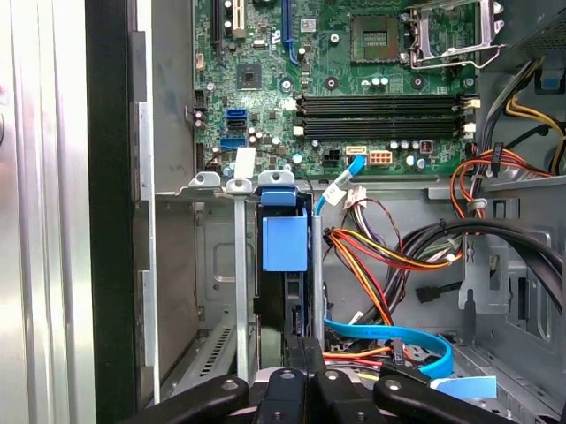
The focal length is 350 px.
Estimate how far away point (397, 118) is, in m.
0.300
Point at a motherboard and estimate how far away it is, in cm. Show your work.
Position in the image: (305, 81)
Opposite edges: (195, 88), (474, 88)
Apparent size = 474 - 195 = 279 px
True size ~ 24.3 cm
Distance = focal length * true size / apparent size = 350 * 24.3 / 279 = 30.5 cm
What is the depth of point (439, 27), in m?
0.301
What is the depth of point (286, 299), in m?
0.173
